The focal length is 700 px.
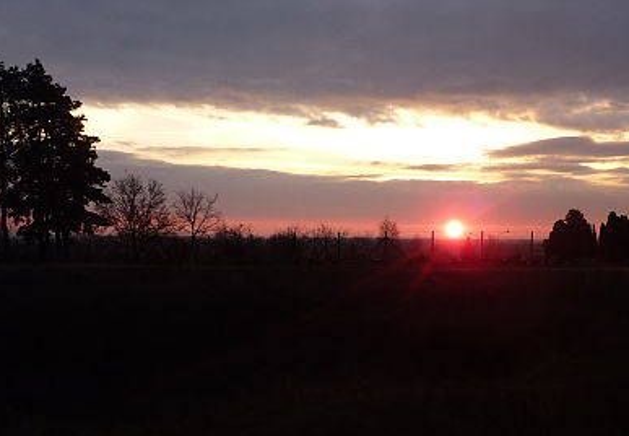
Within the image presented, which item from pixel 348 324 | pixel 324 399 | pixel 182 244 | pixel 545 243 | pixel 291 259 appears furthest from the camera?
pixel 545 243

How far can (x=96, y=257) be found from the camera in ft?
149

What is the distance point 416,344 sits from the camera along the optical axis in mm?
23889

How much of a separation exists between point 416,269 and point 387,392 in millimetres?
15650

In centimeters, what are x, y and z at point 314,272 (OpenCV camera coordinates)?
(-1, 244, 3140)

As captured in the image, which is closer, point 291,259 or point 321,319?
point 321,319

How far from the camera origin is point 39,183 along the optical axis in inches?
1622

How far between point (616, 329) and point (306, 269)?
1322cm

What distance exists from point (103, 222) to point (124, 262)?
3147mm

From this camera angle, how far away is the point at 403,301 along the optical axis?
1100 inches

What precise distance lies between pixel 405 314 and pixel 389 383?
620 centimetres

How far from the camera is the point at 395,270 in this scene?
106ft

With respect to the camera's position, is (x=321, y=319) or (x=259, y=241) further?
(x=259, y=241)

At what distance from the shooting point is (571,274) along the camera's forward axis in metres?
30.3

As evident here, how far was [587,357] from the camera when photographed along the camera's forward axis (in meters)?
21.1

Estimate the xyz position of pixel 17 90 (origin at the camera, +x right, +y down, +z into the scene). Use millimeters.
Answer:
(-18782, -8059, 44023)

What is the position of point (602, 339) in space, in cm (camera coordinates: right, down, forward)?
(956, 403, 2360)

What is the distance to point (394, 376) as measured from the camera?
851 inches

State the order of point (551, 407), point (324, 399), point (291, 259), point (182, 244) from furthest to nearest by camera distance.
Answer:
point (182, 244), point (291, 259), point (324, 399), point (551, 407)

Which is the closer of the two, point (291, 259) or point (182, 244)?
point (291, 259)

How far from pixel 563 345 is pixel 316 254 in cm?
2252

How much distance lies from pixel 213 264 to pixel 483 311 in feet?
52.0

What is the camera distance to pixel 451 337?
79.0ft
